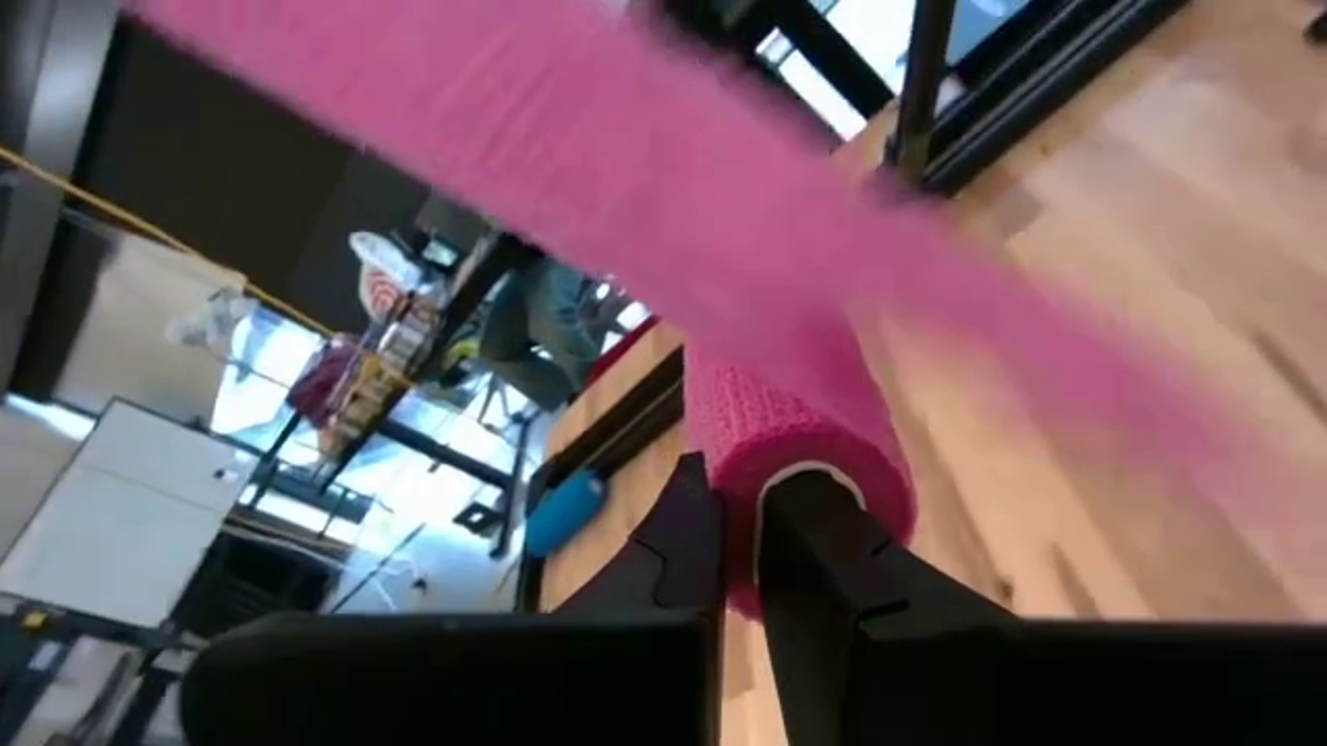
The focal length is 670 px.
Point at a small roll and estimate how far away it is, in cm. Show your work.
Position in the image: (761, 436)
Endpoints: (711, 484), (874, 445)
Apparent size = sqrt((874 - 711)^2 + (484 - 445)^2) = 168 px
Physical size: about 2.3 cm
Distance = focal length * physical size / apparent size = 670 * 2.3 / 168 = 9.2 cm
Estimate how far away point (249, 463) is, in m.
4.772
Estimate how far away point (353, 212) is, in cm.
355.1
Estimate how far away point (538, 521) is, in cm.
72.2
